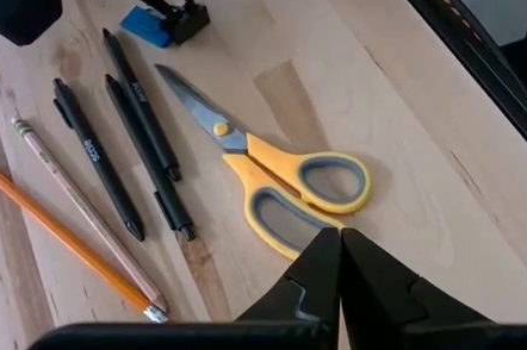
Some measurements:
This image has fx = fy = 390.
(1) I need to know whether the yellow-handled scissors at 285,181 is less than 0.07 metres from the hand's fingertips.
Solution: No
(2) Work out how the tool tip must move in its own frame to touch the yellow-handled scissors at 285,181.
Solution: 0.027 metres left / 0.029 metres down / 0.135 metres forward
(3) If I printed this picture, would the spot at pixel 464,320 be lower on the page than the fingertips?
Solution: Yes
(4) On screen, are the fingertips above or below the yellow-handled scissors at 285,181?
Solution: Below
